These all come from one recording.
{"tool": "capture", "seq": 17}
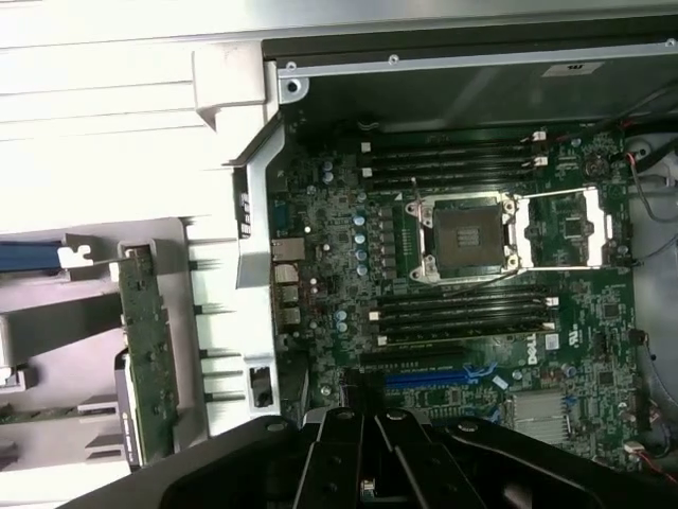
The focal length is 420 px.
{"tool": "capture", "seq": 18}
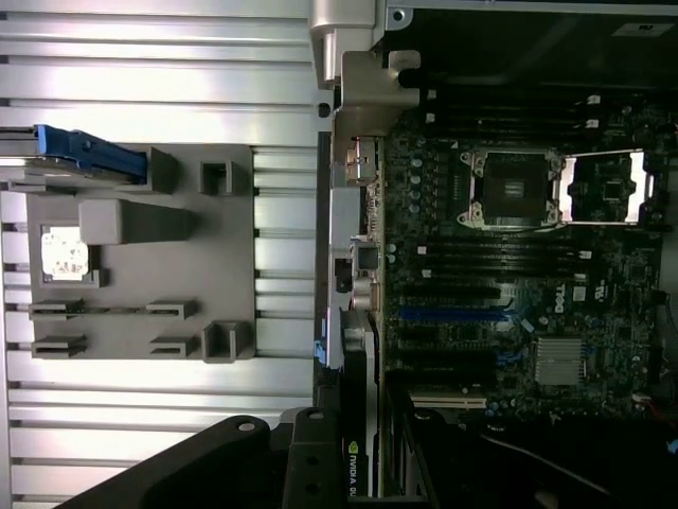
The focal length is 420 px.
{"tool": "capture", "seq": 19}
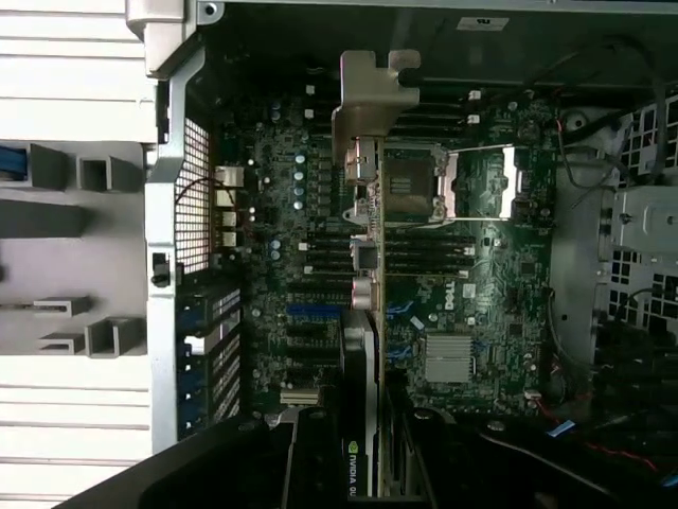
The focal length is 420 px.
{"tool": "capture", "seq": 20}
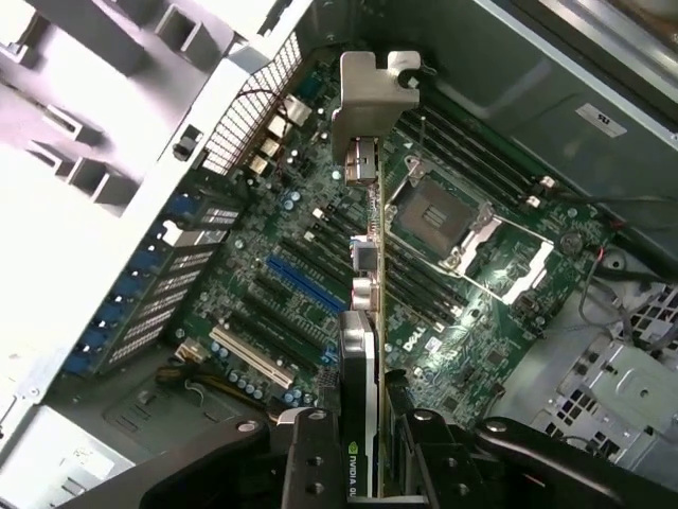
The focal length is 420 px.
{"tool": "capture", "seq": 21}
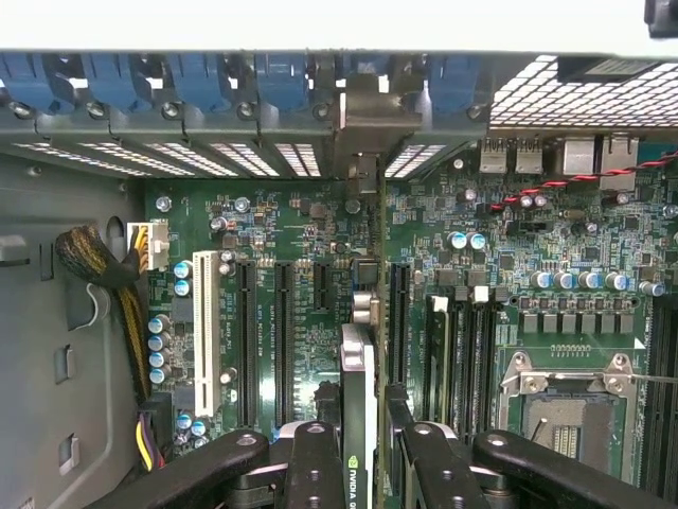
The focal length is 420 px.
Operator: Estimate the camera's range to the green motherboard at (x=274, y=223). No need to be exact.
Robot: 22 centimeters
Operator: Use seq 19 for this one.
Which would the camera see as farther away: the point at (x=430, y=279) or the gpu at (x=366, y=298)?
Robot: The point at (x=430, y=279)
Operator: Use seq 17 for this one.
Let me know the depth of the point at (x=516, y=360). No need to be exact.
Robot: 36 centimeters
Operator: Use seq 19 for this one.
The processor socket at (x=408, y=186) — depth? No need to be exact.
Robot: 38 centimeters
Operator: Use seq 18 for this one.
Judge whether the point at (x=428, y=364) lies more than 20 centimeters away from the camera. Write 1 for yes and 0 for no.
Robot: 1
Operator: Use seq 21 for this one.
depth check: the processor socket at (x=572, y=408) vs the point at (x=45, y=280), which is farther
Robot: The processor socket at (x=572, y=408)
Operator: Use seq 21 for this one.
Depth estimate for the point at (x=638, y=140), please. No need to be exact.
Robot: 19 centimeters
